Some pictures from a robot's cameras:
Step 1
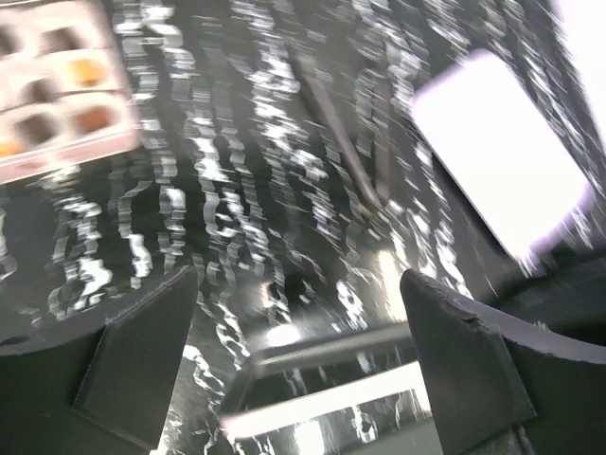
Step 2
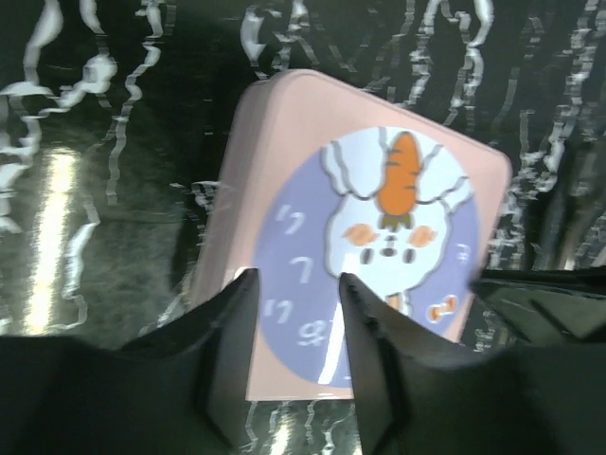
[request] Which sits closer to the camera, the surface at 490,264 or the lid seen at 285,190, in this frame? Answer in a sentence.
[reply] From the camera's viewpoint, the closer of the surface at 490,264 and the lid seen at 285,190 is the lid seen at 285,190.
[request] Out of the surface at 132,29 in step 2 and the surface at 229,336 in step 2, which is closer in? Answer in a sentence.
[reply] Between the surface at 132,29 in step 2 and the surface at 229,336 in step 2, the lens is nearest to the surface at 229,336 in step 2.
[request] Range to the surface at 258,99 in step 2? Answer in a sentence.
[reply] The distance from the camera to the surface at 258,99 in step 2 comes out to 0.191 meters.
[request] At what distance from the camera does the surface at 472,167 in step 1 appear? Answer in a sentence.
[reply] The surface at 472,167 in step 1 is at a depth of 0.590 meters.
